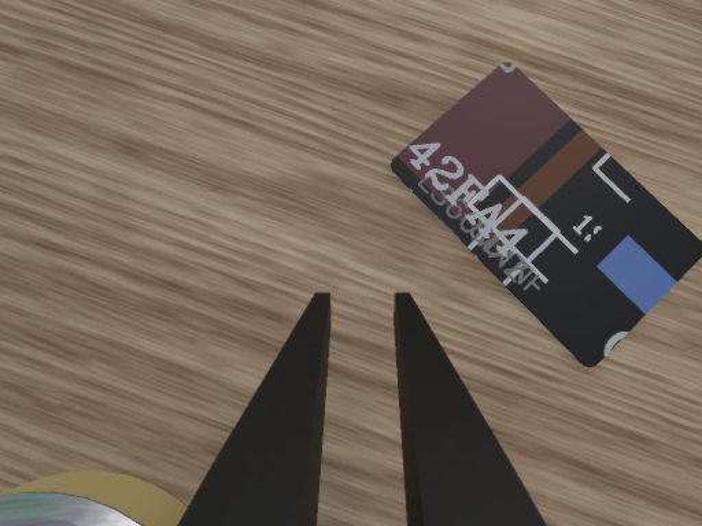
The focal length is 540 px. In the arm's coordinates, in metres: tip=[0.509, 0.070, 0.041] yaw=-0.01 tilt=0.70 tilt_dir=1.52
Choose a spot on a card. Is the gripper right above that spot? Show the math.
Card: pixel (549, 213)
Spot straight below the gripper: (359, 315)
Offset right in the image ~ 0.059 m
Offset up in the image ~ 0.033 m
Image right, in the arm's axes = (cos(yaw), sin(yaw)) = (cos(-0.01), sin(-0.01)) = (1.000, -0.010)
Image up, in the arm's axes = (-sin(yaw), cos(yaw)) = (0.010, 1.000)
Move = offset right * image right + offset up * image up = 0.059 * (1.000, -0.010) + 0.033 * (0.010, 1.000) = (0.059, 0.032) m
Goal = tip + move = (0.509, 0.070) + (0.059, 0.032) = (0.568, 0.102) m
Length of the move = sqrt(0.059**2 + 0.032**2) = 0.067 m
Lined up (within 0.02 m)? 0.067 >= 0.02, so no
